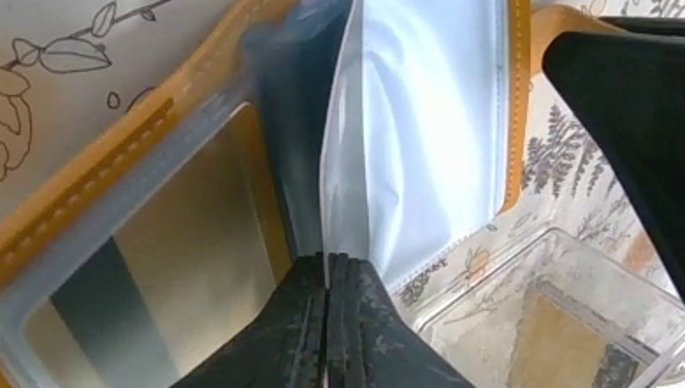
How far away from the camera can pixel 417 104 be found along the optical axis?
0.578 feet

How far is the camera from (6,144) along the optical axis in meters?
0.122

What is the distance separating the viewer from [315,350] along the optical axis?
9.4cm

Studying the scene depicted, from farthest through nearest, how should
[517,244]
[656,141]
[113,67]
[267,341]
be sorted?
[517,244], [656,141], [113,67], [267,341]

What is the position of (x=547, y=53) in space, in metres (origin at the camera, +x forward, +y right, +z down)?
(0.192, 0.052, -0.036)

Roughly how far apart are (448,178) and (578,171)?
3.83 inches

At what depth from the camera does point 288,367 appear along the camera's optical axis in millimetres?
88

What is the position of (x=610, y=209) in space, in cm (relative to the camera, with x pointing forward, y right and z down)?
(31.6, 11.2, 0.7)

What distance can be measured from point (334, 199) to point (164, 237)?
40 millimetres

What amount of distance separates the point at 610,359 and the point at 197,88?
20.3 cm

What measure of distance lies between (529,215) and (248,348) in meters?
0.190

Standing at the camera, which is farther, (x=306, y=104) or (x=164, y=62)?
(x=306, y=104)

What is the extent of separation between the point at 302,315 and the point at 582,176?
196 millimetres

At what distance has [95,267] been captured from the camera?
5.22 inches

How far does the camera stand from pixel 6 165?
12.4 centimetres

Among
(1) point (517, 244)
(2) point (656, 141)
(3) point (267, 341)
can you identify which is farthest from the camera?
(1) point (517, 244)

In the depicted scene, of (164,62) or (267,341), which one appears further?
(164,62)

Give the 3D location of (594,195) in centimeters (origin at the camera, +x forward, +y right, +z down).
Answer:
(29.6, 9.9, 0.1)

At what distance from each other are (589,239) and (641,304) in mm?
50

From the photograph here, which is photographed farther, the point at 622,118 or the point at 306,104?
the point at 622,118

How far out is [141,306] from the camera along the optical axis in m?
0.145

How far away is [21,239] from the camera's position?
122mm

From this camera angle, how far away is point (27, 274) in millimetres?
123
